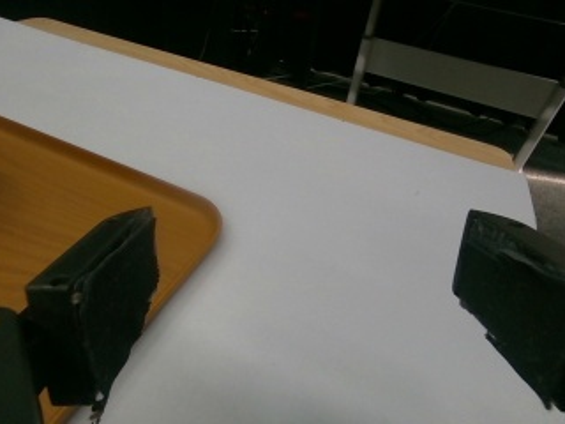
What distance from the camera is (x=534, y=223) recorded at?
0.343m

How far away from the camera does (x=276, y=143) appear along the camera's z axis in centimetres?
39.3

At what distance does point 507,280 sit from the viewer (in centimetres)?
7.9

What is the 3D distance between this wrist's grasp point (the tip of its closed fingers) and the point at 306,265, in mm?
161

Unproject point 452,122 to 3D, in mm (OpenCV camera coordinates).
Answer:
(900, -473, 2060)

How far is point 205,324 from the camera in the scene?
224mm

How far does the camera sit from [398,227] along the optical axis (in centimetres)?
31.6

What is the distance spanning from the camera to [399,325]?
0.793ft

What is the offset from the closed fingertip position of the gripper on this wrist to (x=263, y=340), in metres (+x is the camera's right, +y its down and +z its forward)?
(-0.015, 0.068, 0.109)

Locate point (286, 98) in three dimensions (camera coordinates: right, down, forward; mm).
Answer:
(6, -158, 532)

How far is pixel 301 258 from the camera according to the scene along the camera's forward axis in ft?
0.899

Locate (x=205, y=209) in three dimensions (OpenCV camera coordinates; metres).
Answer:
(-0.058, -0.002, 0.290)

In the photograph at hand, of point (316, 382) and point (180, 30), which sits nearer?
point (316, 382)

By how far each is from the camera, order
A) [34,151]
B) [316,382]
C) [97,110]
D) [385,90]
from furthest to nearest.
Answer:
1. [385,90]
2. [97,110]
3. [34,151]
4. [316,382]

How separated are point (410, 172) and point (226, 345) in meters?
0.257

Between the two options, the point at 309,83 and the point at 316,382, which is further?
the point at 309,83

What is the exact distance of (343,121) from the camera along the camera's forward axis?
0.498m

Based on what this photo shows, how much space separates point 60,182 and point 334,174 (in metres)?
0.235

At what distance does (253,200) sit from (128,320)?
244mm

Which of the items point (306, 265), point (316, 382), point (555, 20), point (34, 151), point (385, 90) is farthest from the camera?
point (385, 90)

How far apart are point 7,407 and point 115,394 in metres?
0.165

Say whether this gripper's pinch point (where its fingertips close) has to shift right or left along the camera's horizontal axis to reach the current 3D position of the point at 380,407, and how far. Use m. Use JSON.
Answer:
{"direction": "right", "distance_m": 0.046}

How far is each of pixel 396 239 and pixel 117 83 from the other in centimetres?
36.8

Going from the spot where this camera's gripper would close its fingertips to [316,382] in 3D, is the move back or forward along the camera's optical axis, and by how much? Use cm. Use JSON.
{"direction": "forward", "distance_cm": 9.4}

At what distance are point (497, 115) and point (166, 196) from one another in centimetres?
229.2

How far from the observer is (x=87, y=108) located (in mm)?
397

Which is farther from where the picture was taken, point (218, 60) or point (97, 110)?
point (218, 60)
